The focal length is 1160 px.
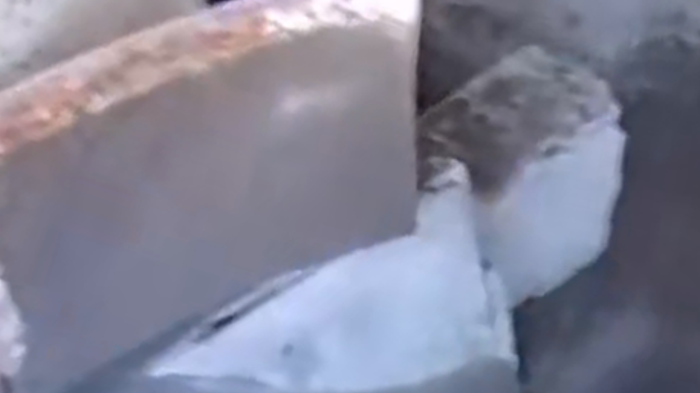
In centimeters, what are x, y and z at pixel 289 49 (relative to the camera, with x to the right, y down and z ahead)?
(-4.7, -11.6, 92.0)

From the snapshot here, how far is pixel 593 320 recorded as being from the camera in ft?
5.011

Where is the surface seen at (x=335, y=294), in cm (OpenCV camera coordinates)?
(-1.4, 9.8, 117.2)

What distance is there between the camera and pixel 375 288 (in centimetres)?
120.0

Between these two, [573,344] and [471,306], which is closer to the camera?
[471,306]

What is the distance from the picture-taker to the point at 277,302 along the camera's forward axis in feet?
3.556

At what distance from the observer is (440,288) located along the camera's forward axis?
1.249 m

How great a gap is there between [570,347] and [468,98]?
0.355 m

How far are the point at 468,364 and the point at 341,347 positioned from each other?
183 mm

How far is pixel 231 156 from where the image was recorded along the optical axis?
38.66 inches

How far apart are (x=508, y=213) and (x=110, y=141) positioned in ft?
2.100

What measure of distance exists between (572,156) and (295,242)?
1.560 feet

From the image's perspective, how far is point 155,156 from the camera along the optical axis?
3.083 feet

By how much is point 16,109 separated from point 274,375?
1.338 feet

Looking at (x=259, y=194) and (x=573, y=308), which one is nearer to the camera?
(x=259, y=194)

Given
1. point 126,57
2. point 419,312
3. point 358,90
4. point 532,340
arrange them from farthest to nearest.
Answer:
point 532,340 → point 419,312 → point 358,90 → point 126,57

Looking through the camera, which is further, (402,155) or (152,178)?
(402,155)

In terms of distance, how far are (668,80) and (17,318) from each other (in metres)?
1.249

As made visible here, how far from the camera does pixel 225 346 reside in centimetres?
109.4

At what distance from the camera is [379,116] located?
3.306 ft

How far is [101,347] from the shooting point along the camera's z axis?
3.386ft

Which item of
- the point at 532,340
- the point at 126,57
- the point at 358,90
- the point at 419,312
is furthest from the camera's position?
the point at 532,340

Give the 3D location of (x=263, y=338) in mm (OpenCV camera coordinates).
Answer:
(-79, 132, 1099)
